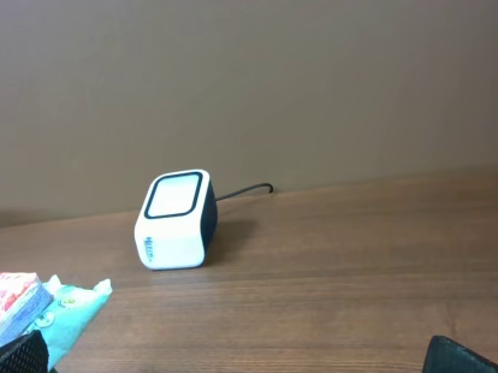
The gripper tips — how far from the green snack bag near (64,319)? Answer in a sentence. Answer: From the end effector fingertips to the green snack bag near (64,319) it is 20.3 centimeters.
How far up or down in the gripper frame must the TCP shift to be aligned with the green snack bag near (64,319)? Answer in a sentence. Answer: For the arm to point straight at the green snack bag near (64,319), its up/down shift in the tool frame is 10.2 centimeters down.
